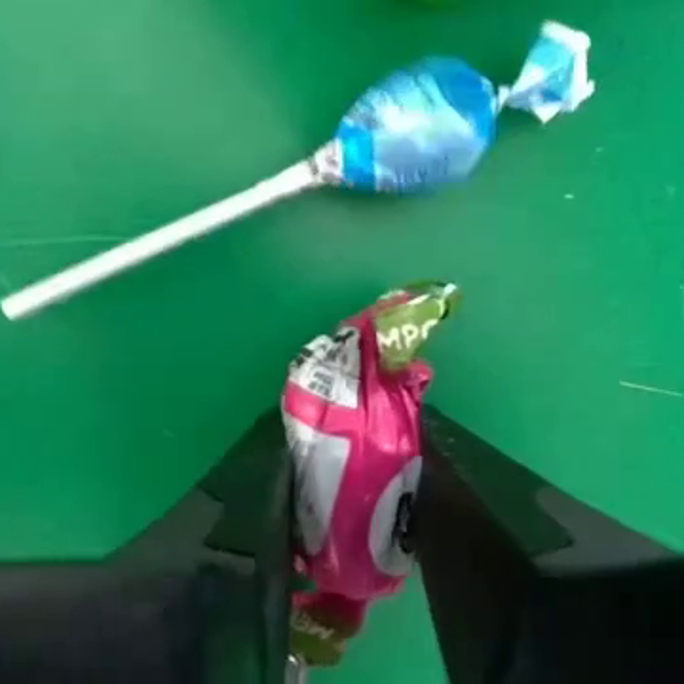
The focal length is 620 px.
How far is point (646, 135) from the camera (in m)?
0.11
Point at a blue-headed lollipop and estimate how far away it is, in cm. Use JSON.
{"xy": [409, 145], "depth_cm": 9.0}
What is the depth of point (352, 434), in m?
0.09
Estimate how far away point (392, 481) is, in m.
0.09
